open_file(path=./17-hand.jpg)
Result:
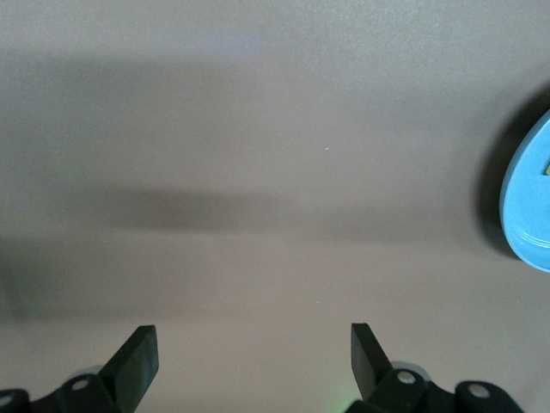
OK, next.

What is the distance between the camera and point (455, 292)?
Approx. 35.1 centimeters
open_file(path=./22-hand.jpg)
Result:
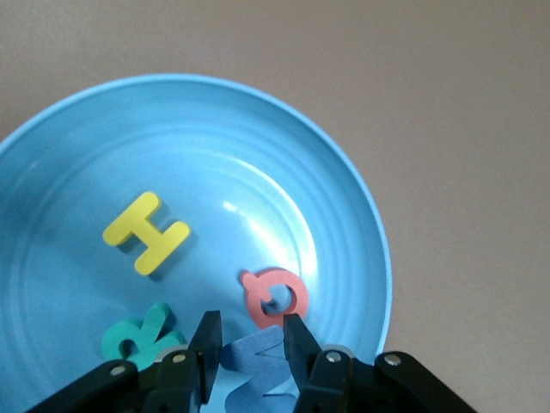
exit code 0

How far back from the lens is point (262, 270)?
Approx. 17.3 centimeters
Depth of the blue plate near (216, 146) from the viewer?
Approx. 16.8 centimeters
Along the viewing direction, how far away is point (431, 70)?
Approx. 19.8 centimeters
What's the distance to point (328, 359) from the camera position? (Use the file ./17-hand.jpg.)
Approx. 38.2 centimeters
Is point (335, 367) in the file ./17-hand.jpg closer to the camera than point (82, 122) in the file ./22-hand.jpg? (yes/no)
No
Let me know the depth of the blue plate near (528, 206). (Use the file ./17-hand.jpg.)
Approx. 30.2 centimeters
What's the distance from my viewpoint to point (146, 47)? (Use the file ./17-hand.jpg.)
Approx. 22.8 centimeters
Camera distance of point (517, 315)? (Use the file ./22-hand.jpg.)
Approx. 20.6 centimeters
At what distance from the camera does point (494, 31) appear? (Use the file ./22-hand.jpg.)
Approx. 20.6 centimeters
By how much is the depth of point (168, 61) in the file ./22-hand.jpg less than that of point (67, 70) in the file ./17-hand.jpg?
6.0 centimeters
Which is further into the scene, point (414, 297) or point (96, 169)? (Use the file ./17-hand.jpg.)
Point (414, 297)
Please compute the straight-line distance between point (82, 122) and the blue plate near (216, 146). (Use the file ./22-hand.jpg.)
Approx. 6.0 centimeters
